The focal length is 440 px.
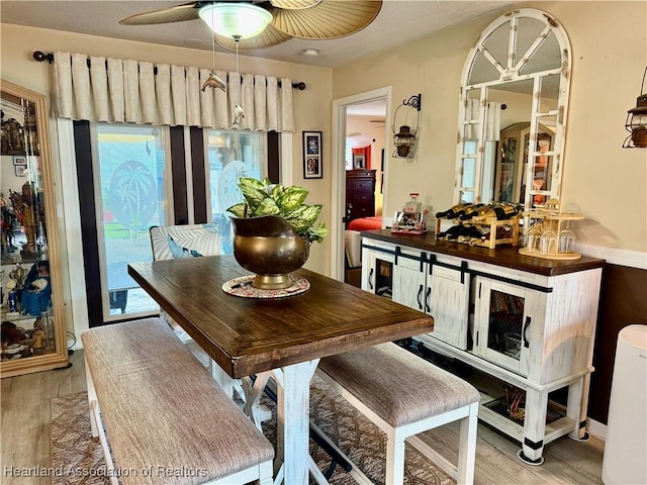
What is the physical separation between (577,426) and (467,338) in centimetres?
70

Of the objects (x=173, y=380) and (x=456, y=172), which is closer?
(x=173, y=380)

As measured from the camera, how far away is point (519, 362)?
2.18m

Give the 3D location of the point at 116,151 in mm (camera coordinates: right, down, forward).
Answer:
(-1632, -722, 3457)

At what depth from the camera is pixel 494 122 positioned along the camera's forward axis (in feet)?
9.02

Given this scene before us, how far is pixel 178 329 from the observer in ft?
9.96

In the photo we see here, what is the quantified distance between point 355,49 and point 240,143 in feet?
4.18

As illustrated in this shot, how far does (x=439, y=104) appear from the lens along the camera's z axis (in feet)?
10.3

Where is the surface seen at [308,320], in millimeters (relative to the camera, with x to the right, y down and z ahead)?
(-50, 270, 1509)

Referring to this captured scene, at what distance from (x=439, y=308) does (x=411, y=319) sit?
3.77 feet

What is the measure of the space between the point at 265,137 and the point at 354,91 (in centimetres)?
92

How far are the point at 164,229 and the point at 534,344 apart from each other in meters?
2.29

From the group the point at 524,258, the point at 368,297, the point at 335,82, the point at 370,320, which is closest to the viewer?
the point at 370,320

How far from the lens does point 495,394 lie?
265 centimetres

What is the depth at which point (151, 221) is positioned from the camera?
143 inches

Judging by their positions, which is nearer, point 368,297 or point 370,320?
point 370,320

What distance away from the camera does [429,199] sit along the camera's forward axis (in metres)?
3.27

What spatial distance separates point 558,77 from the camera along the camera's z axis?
2.37 metres

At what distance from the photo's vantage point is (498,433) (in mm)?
2373

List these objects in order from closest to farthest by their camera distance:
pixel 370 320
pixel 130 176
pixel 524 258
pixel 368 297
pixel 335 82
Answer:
pixel 370 320 < pixel 368 297 < pixel 524 258 < pixel 130 176 < pixel 335 82

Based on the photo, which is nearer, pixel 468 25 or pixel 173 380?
pixel 173 380

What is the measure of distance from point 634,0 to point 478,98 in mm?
928

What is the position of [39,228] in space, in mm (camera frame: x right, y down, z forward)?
(-1988, -96, 3070)
